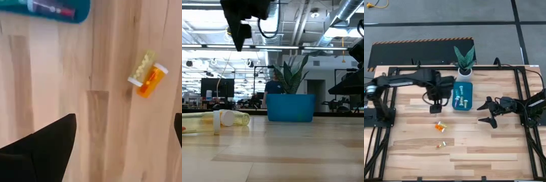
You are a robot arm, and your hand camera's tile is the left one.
the bottles near (148,80) distance from lens: 29 cm
left or right the bottles near (148,80): right
